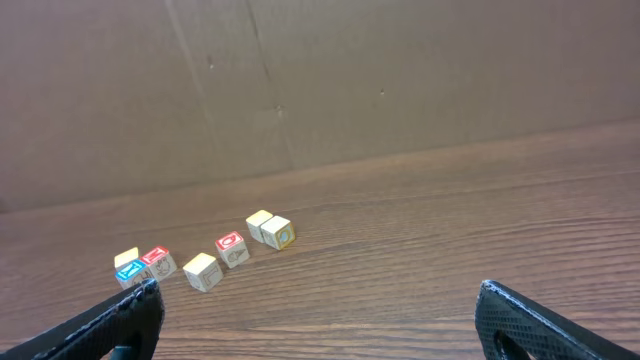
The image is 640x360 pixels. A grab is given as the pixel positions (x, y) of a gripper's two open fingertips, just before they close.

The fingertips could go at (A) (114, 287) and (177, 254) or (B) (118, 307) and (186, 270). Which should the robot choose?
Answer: A

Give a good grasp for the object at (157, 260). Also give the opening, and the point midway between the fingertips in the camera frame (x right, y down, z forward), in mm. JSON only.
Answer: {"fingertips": [[115, 288], [174, 254]], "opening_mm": 81, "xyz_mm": [-232, 126, 439]}

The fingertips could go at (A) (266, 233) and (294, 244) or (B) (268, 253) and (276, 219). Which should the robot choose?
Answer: B

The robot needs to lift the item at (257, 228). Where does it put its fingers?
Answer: [[261, 248], [297, 229]]

